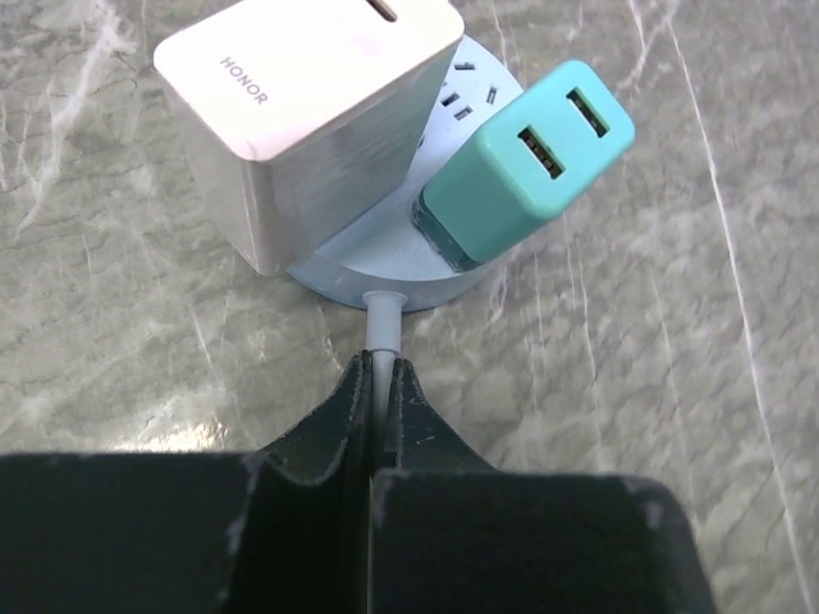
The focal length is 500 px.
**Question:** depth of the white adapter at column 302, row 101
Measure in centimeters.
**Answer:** Around 8.6 centimeters.

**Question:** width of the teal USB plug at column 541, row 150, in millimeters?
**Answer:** Around 25 millimeters.

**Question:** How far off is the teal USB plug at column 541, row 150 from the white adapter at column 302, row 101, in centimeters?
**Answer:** Around 5.3 centimeters.

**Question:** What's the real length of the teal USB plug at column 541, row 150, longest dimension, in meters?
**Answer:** Around 0.058 meters.

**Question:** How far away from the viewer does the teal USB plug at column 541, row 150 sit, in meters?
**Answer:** Around 0.109 meters.

